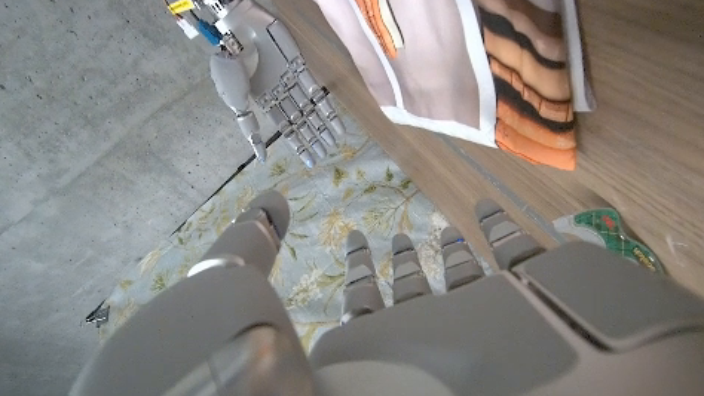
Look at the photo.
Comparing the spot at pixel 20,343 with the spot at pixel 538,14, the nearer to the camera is the spot at pixel 538,14.
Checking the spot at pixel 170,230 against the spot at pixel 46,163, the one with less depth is the spot at pixel 46,163.
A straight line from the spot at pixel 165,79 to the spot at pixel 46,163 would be 349 millimeters long.
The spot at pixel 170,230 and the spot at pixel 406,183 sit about 855 millimeters from each other.
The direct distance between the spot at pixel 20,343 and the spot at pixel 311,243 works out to 1088 millimeters.
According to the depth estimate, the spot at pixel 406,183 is 745 millimeters from the camera.
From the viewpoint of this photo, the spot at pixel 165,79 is 882 millimeters away.
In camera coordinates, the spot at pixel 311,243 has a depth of 768 millimeters.
